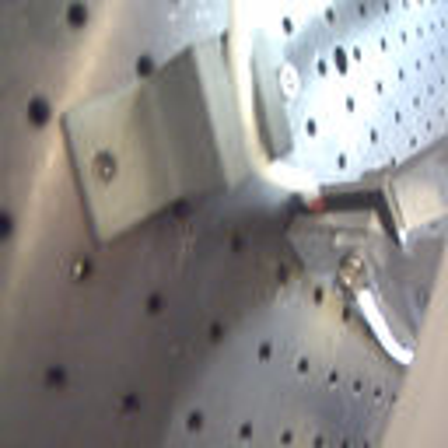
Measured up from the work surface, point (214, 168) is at 24 millimeters.
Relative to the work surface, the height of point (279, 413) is 0 millimeters.
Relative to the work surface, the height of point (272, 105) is 27 millimeters.
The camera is 99 millimeters above the work surface.
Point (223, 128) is 28 millimeters above the work surface.
